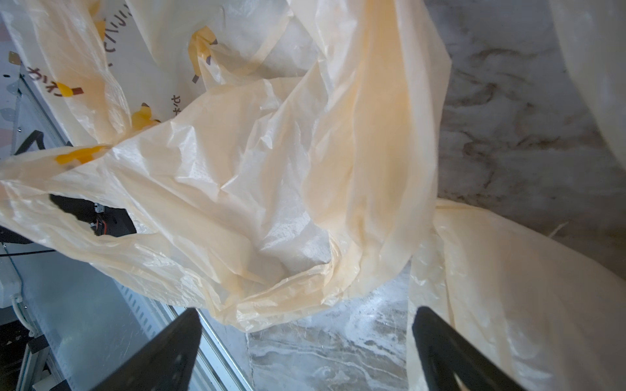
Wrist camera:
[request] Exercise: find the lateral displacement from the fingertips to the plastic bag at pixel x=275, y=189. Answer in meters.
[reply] 0.03 m to the left
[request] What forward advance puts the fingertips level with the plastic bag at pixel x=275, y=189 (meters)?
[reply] about 0.09 m
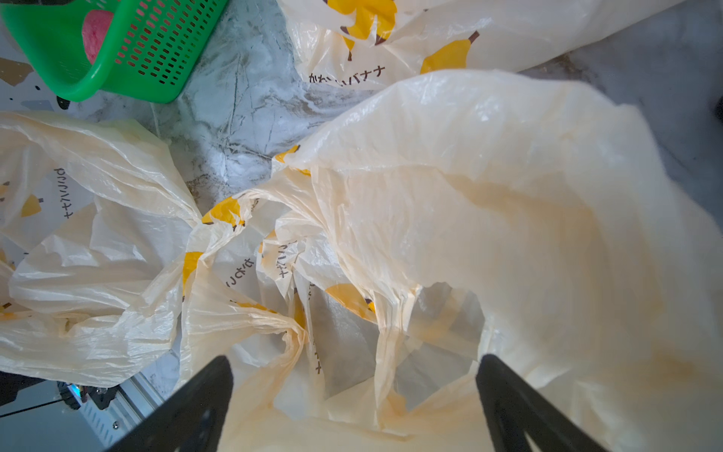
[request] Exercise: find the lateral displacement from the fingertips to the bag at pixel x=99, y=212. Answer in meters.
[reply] 0.31 m to the left
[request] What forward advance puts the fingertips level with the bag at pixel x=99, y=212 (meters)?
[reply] about 0.21 m
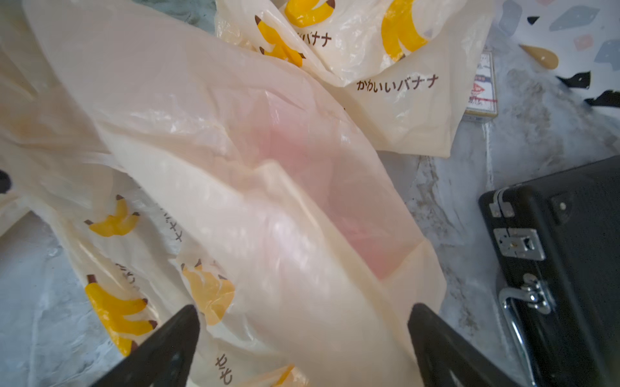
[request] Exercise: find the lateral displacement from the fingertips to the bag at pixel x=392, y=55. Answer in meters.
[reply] 0.06 m to the right
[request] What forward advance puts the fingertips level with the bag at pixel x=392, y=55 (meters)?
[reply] about 0.13 m
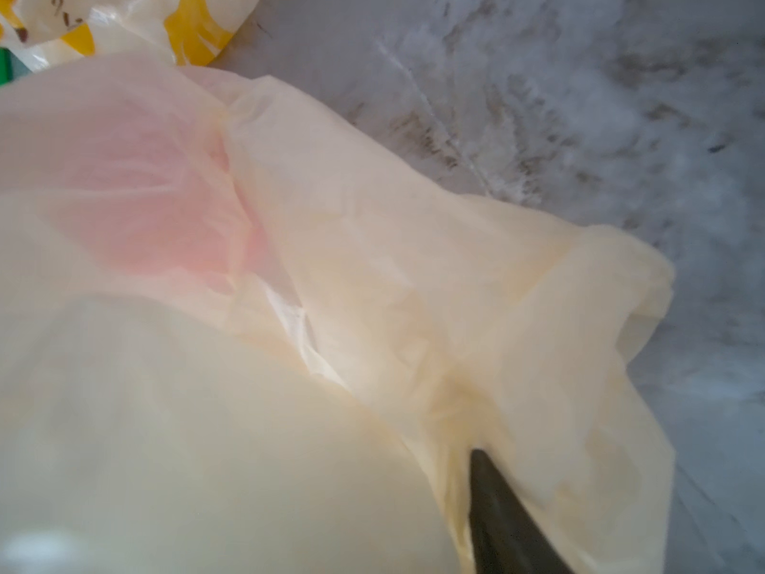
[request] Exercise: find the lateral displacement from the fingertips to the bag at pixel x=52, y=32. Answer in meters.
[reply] 0.16 m to the left
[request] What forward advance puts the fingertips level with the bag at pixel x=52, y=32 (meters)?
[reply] about 0.11 m
